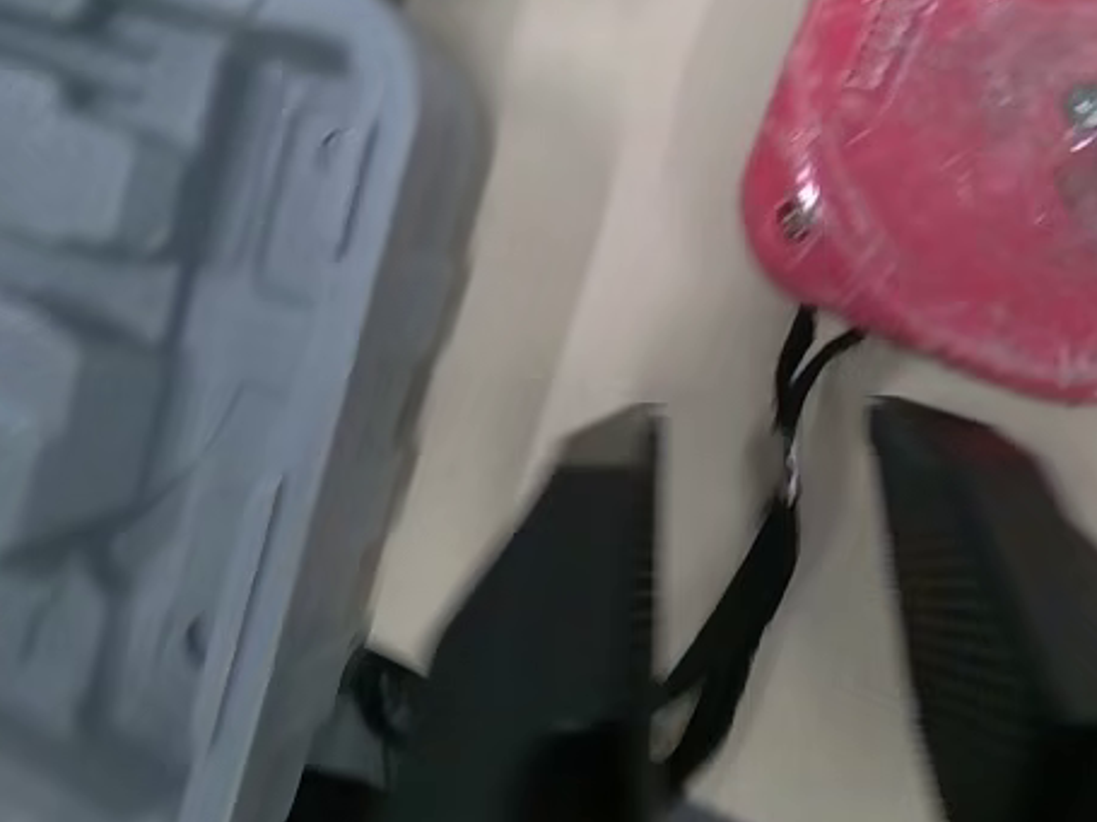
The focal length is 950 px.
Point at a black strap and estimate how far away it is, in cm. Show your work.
Position in the image: (712, 671)
Endpoints: (670, 788), (829, 344)
Apparent size = √((829 - 670)² + (788 - 344)²) = 472 px
Physical size ≈ 6.0 cm
Distance = focal length × physical size / apparent size = 950 × 6.0 / 472 = 12.1 cm
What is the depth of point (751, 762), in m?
0.118
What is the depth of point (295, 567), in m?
0.118
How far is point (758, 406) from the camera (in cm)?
11.5
